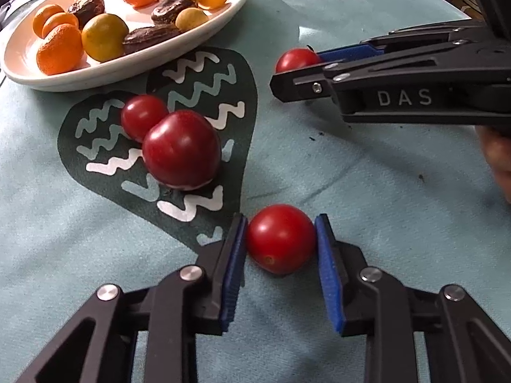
1. Assuming they are the same real size, which would fill less of this camera's frame, the yellow fruit at x=103, y=34 or the red tomato at x=281, y=234?
the yellow fruit
2. If crop_x is updated from the yellow fruit at x=103, y=34's center x to the red tomato at x=281, y=234's center x, does the crop move toward the left or right?
right
3. To tow the yellow fruit at x=103, y=34 over to the red tomato at x=281, y=234, which way should the robot drag it, left or right?
right
4. A shout from the camera bounces off each object. Which of the red tomato at x=281, y=234 or the yellow fruit at x=103, y=34 sends its echo back slower?
the yellow fruit
